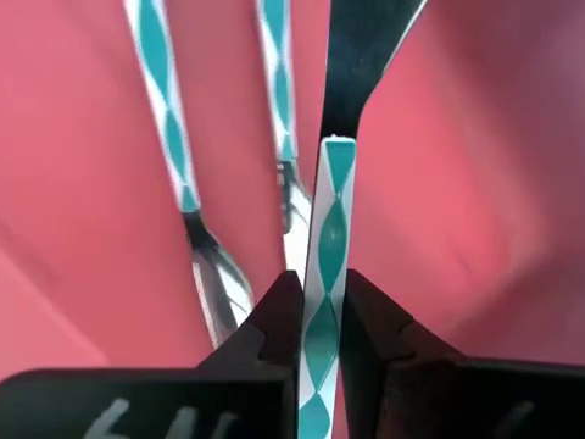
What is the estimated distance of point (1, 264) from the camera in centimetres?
12.2

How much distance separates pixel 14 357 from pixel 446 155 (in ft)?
0.587

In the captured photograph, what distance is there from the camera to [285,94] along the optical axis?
14.3 cm

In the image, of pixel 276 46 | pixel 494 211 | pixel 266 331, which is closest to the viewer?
pixel 266 331

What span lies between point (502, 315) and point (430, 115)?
9.4cm

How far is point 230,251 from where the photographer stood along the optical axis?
14.5cm

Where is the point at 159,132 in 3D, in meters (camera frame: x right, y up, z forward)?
(-0.045, 0.029, 0.131)

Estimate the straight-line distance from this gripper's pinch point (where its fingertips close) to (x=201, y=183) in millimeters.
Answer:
57

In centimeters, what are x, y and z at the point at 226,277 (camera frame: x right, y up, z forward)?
(-2.5, -2.2, 14.6)

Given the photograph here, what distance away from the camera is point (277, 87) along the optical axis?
14.2 cm

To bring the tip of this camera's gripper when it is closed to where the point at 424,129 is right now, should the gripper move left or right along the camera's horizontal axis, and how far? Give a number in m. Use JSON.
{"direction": "right", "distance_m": 0.048}

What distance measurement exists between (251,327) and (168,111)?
8.9cm

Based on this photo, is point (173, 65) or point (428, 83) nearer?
point (173, 65)

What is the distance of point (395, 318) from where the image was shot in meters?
0.076

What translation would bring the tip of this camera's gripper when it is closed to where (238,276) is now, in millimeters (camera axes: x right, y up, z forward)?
(-25, -2, 38)

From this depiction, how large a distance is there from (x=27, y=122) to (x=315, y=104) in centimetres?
9.6

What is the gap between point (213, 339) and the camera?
5.86 inches

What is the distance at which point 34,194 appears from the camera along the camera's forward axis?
122 millimetres

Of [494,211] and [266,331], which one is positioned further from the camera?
[494,211]

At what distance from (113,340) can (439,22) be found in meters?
0.164

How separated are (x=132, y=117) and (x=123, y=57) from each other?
0.019 m

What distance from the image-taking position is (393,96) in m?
0.158

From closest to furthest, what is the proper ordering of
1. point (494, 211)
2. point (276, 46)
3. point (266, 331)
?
point (266, 331) < point (276, 46) < point (494, 211)

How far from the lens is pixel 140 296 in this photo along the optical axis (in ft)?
0.454

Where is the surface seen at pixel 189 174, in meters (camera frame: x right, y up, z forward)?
(-0.036, 0.016, 0.137)

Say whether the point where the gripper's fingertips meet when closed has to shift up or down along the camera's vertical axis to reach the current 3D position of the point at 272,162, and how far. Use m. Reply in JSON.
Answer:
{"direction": "up", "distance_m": 0.040}

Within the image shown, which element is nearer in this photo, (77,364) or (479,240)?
(77,364)
